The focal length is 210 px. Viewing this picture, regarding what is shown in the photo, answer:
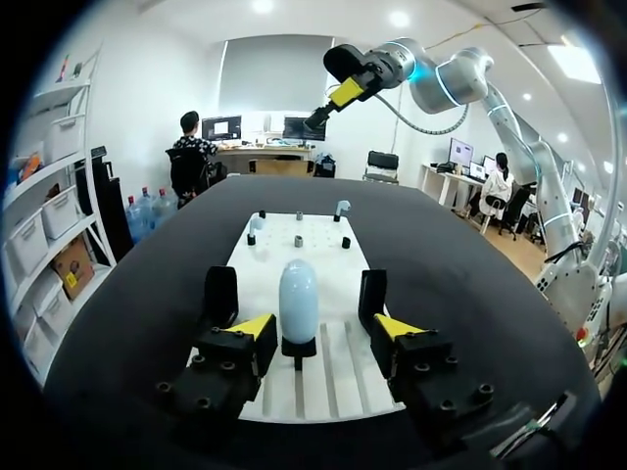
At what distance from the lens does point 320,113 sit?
286 mm

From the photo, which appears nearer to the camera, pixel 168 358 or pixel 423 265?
pixel 168 358

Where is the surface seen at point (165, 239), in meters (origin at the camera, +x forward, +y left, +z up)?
(0.252, 0.246, 0.000)

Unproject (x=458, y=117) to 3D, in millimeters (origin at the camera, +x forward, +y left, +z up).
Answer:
(2197, -2008, 1810)

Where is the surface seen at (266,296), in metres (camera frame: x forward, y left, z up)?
(0.177, 0.051, -0.051)

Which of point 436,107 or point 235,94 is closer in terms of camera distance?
point 436,107

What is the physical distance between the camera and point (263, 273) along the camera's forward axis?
8.06 inches

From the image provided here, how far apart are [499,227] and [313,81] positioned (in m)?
3.837

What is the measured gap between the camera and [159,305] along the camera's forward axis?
148mm

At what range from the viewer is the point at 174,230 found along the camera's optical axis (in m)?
0.277

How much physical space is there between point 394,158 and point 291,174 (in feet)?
3.598

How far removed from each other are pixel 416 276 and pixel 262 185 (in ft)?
1.484

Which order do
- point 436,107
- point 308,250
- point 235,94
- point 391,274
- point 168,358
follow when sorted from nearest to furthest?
point 168,358
point 391,274
point 308,250
point 436,107
point 235,94

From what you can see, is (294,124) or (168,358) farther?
(294,124)

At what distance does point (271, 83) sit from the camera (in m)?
2.162

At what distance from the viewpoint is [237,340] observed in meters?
0.071

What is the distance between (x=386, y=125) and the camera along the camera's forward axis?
243.1 centimetres

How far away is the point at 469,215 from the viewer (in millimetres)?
2371

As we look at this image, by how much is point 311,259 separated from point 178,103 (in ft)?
9.513

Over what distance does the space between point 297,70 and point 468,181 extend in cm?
263.4

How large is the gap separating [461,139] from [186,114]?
11.747 ft

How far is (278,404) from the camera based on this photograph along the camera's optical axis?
0.092m

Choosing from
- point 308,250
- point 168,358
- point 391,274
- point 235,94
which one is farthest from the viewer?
point 235,94
